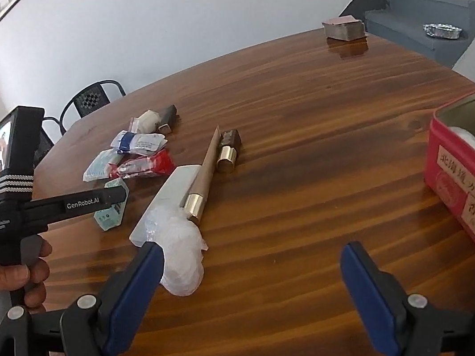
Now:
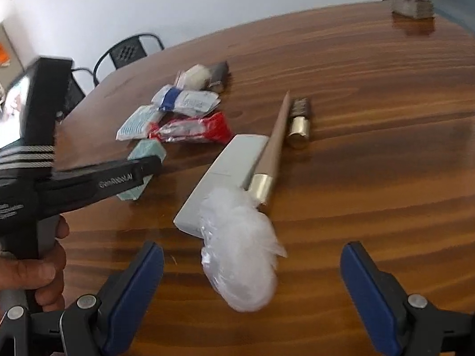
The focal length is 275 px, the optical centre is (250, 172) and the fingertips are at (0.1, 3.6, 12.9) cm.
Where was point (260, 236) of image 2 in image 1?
[187, 237]
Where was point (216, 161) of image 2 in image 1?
[161, 189]
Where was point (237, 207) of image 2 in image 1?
[171, 218]
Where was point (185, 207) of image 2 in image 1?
[137, 226]
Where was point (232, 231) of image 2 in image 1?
[166, 235]
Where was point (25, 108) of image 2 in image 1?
[8, 146]
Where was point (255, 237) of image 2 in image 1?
[184, 238]
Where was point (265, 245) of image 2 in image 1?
[191, 244]
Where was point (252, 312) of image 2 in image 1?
[191, 299]
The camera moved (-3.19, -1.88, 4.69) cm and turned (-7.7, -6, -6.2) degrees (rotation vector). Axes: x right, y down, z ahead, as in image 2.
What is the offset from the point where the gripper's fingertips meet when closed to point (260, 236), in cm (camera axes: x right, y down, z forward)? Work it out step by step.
Match in image 1: (187, 237)
Lens distortion: small
Corrected for the turn = (187, 237) rotated by (7.7, 6, 6.2) degrees = (213, 193)
Shift in x = 213 - 260 = -47 px
Pixels from centre = 213 - 250 = -37 px
Depth = (focal length * move right - pixels from centre * move ahead) / shift = (275 * (-3.19) - (-37) * 4.69) / (-47) = (-877.25 - (-173.53)) / (-47) = -703.72 / (-47) = 15.0 cm
Right of the camera = (x - centre x) * depth / focal length = (260 - 250) * 15.0 / 275 = 0.5 cm
Down from the camera = (y - centre y) * depth / focal length = (236 - 172) * 15.0 / 275 = 3.5 cm
From the fingertips = (right, down, depth) - fingertips = (0.5, 3.5, 15.0) - (0.1, 3.6, 12.9) = (0.4, -0.1, 2.1) cm
Between the fingers? no
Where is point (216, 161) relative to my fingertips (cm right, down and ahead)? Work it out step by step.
Match in image 1: (161, 189)
Lens distortion: too large to triangulate
Depth ~ 22.7 cm
Right of the camera = (x - centre x) * depth / focal length = (216 - 250) * 22.7 / 275 = -2.8 cm
Down from the camera = (y - centre y) * depth / focal length = (161 - 172) * 22.7 / 275 = -0.9 cm
From the fingertips = (right, down, depth) - fingertips = (-2.8, -0.9, 22.7) - (0.1, 3.6, 12.9) = (-2.9, -4.5, 9.8) cm
Between the fingers? no
